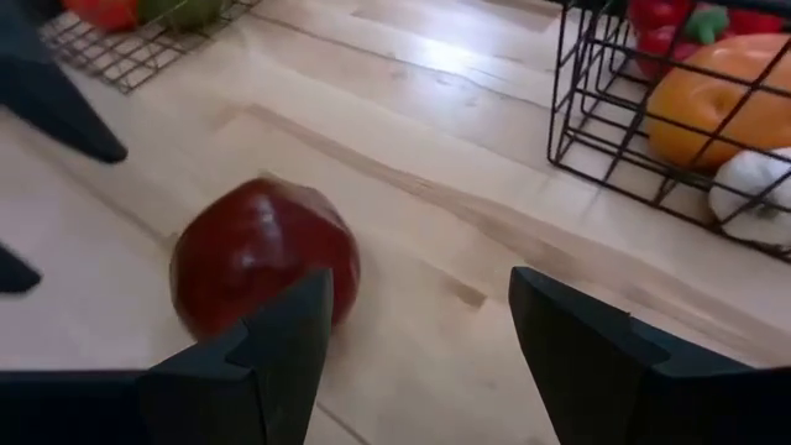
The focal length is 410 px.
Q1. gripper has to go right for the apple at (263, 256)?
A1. no

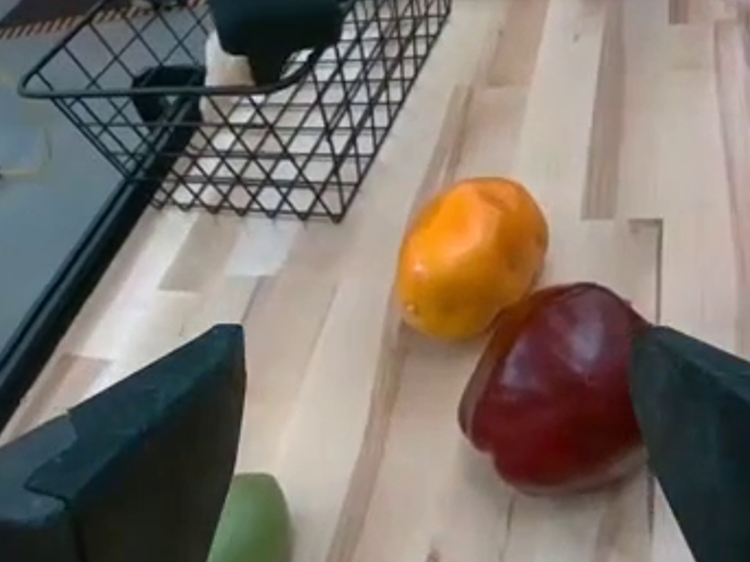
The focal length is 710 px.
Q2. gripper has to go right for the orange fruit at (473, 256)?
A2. yes

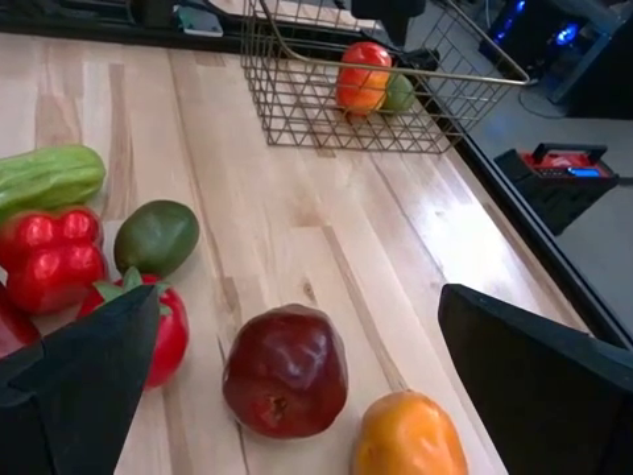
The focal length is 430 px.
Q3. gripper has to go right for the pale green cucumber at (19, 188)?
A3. no

